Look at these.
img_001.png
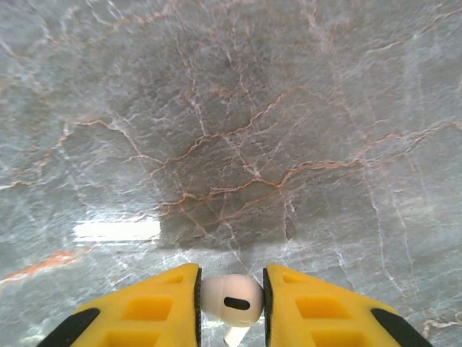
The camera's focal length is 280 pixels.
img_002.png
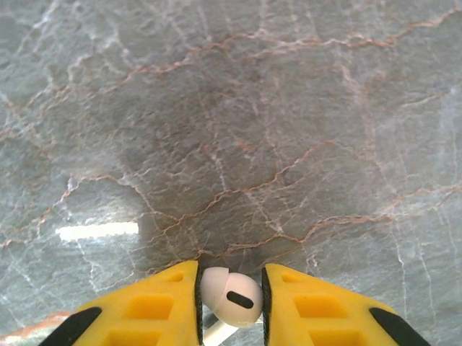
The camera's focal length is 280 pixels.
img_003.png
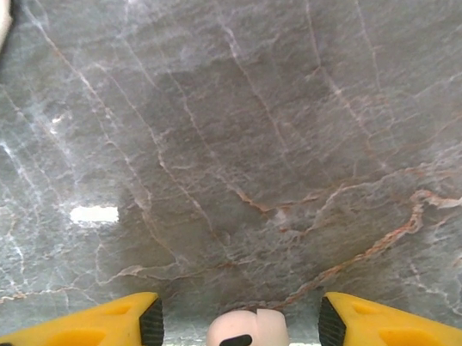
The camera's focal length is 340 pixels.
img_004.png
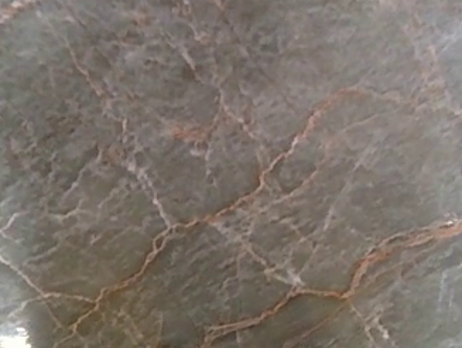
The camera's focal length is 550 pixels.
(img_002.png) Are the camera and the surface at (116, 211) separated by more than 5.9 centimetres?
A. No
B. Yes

B

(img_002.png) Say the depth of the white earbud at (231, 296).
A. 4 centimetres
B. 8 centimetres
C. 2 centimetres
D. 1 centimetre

B

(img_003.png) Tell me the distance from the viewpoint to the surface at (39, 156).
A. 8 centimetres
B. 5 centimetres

A

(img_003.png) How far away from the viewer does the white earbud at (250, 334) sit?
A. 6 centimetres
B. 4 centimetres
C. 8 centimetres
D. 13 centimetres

C

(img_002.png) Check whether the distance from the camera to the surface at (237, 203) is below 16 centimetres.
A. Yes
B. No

A

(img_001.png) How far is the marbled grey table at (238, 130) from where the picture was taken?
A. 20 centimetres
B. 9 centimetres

B

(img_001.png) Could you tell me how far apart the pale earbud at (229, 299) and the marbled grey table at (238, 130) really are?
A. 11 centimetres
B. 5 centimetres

B

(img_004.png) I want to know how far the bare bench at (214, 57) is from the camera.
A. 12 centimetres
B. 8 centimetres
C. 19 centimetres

B

